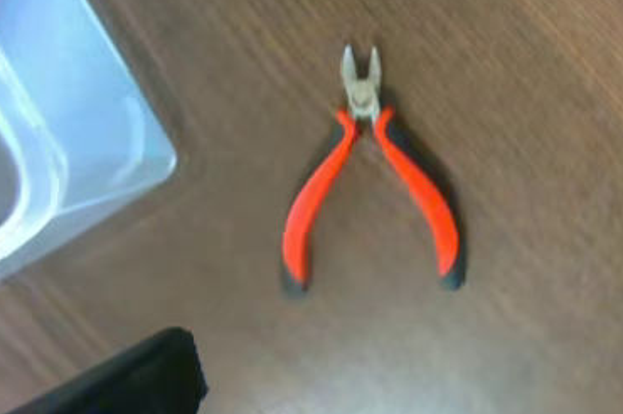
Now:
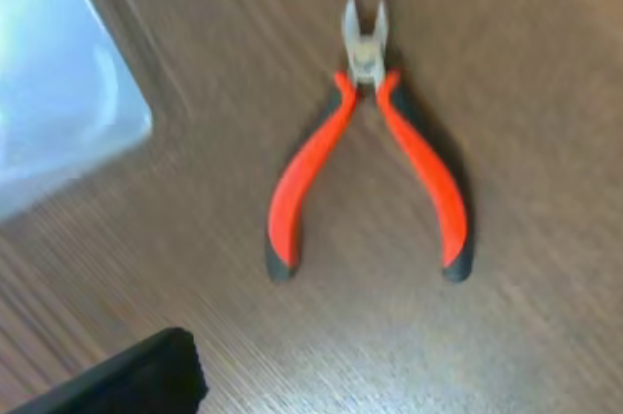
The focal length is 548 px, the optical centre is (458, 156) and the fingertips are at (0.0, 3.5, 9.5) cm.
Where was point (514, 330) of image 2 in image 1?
[506, 333]
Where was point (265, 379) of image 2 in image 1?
[283, 389]
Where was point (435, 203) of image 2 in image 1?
[429, 221]
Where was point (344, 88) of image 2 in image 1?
[345, 124]
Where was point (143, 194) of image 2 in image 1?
[170, 225]
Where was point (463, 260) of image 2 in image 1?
[457, 271]
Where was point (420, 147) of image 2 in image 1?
[413, 172]
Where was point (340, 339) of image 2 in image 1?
[351, 348]
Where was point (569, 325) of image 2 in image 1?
[556, 326]
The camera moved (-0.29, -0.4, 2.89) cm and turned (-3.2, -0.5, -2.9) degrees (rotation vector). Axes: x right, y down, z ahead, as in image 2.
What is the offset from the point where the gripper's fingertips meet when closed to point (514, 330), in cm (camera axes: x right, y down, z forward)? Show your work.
Same point in image 1: (506, 333)
Lens distortion: small
Without the rotation = (506, 333) rotated by (3.2, 0.5, 2.9) degrees = (502, 302)
Disparity in y = 302 − 330 = -28 px
Pixels from centre = 302 − 156 = 146 px
Depth = (focal length × move down − pixels from centre × move ahead) / disparity = (548 × (-0.4) − 146 × 2.89) / (-28) = (-219.2 − 421.94) / (-28) = -641.14 / (-28) = 22.9 cm
Right of the camera = (x − centre x) × depth / focal length = (514 − 458) × 22.9 / 548 = 2.3 cm
Down from the camera = (y − centre y) × depth / focal length = (330 − 156) × 22.9 / 548 = 7.3 cm
From the fingertips = (right, down, depth) − fingertips = (2.3, 7.3, 22.9) − (0.0, 3.5, 9.5) = (2.3, 3.8, 13.4) cm
If I closed now, would that point be between the fingertips? no
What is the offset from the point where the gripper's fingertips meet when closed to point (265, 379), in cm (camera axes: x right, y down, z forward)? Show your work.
Same point in image 1: (283, 389)
Lens distortion: small
Without the rotation = (283, 389) rotated by (3.2, 0.5, 2.9) degrees = (281, 344)
Disparity in y = 344 − 379 = -35 px
Pixels from centre = 344 − 156 = 188 px
Depth = (focal length × move down − pixels from centre × move ahead) / disparity = (548 × (-0.4) − 188 × 2.89) / (-35) = (-219.2 − 543.32) / (-35) = -762.52 / (-35) = 21.8 cm
Right of the camera = (x − centre x) × depth / focal length = (265 − 458) × 21.8 / 548 = -7.7 cm
Down from the camera = (y − centre y) × depth / focal length = (379 − 156) × 21.8 / 548 = 8.9 cm
From the fingertips = (right, down, depth) − fingertips = (-7.7, 8.9, 21.8) − (0.0, 3.5, 9.5) = (-7.7, 5.4, 12.3) cm
If I closed now, would that point be between the fingertips? no
